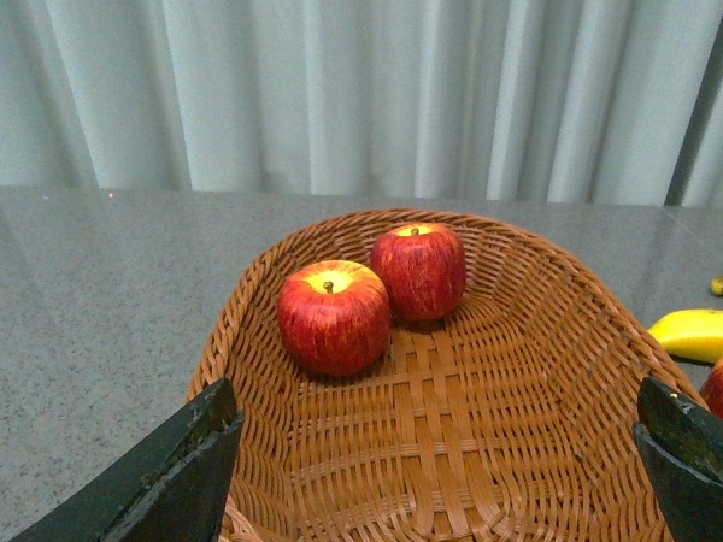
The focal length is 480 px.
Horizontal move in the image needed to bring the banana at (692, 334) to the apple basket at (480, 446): left.
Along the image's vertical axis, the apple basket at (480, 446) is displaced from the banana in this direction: down.
